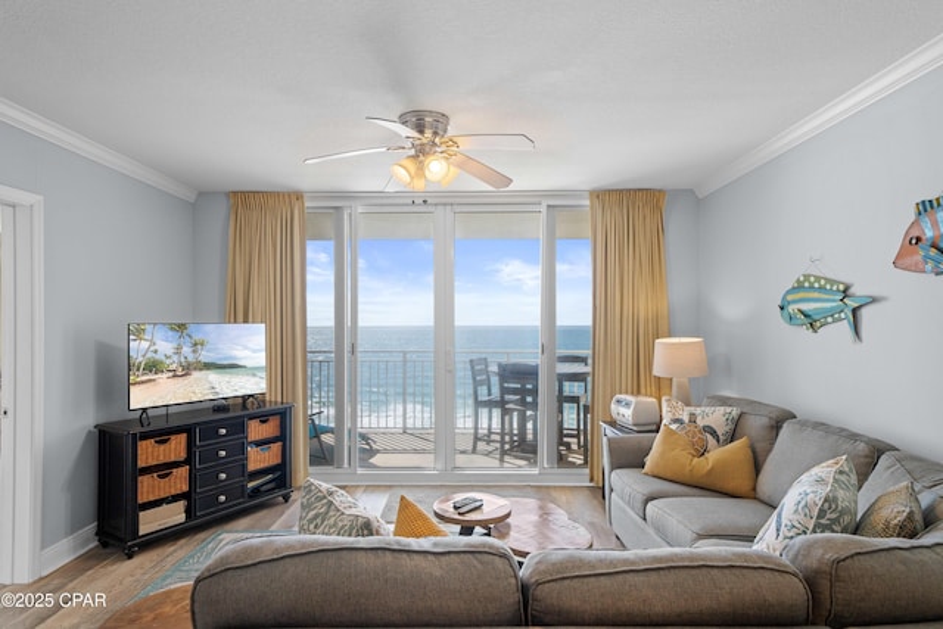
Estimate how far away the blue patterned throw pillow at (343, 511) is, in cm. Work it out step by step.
Edges: (297, 522), (390, 528)
Actual size ≈ 25.1 cm
Size in pixels = √((390 - 297)² + (528 - 522)²) = 93 px
Focal length ≈ 550 px
Distance from the camera = focal length · actual size / size in pixels = 550 · 25.1 / 93 = 148.4 cm
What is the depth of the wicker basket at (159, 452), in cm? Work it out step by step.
Edges: (137, 454), (187, 446)
Actual size ≈ 32.5 cm
Size in pixels = √((187 - 137)² + (454 - 446)²) = 51 px
Distance from the camera = focal length · actual size / size in pixels = 550 · 32.5 / 51 = 350.5 cm
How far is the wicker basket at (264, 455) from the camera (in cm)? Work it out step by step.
Edges: (247, 460), (282, 454)
Actual size ≈ 27.7 cm
Size in pixels = √((282 - 247)² + (460 - 454)²) = 36 px
Distance from the camera = focal length · actual size / size in pixels = 550 · 27.7 / 36 = 423.2 cm
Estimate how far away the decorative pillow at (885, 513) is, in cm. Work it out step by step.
Edges: (856, 524), (924, 524)
Actual size ≈ 21.2 cm
Size in pixels = 924 - 856 = 68 px
Distance from the camera = focal length · actual size / size in pixels = 550 · 21.2 / 68 = 171.5 cm
